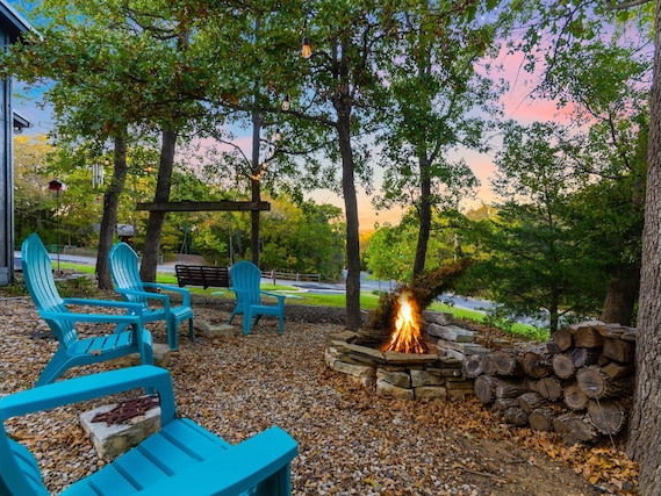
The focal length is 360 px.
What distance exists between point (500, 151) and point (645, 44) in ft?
6.47

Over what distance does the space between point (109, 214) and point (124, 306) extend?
6068mm

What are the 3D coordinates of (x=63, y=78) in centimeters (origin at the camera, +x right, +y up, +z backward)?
(-282, 180, -386)

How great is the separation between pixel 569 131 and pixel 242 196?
22.2 ft

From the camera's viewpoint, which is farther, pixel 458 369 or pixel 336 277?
pixel 336 277

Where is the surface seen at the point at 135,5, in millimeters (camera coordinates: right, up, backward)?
(-3923, 4893, -7298)

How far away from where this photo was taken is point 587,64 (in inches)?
189

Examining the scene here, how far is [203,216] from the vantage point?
21.6 m

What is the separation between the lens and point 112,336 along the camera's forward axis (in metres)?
2.61

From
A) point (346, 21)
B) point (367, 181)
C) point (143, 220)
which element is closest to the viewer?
point (346, 21)

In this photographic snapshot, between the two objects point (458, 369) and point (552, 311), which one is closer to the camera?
point (458, 369)

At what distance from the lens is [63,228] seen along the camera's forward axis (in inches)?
986

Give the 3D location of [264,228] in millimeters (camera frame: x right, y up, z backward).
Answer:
(-3771, 1132, -20522)

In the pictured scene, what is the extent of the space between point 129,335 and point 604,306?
5521mm

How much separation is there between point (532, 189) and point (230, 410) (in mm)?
4653

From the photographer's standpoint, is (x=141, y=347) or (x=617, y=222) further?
(x=617, y=222)

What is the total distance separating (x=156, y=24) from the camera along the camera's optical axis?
7602mm

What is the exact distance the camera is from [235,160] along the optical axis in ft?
24.6

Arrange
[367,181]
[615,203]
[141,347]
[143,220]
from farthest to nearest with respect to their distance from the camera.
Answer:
[143,220]
[367,181]
[615,203]
[141,347]

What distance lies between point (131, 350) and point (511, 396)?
2.64 metres

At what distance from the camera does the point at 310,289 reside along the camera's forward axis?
1831 cm

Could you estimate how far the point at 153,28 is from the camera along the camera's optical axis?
7.06 meters

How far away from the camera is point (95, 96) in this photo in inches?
163
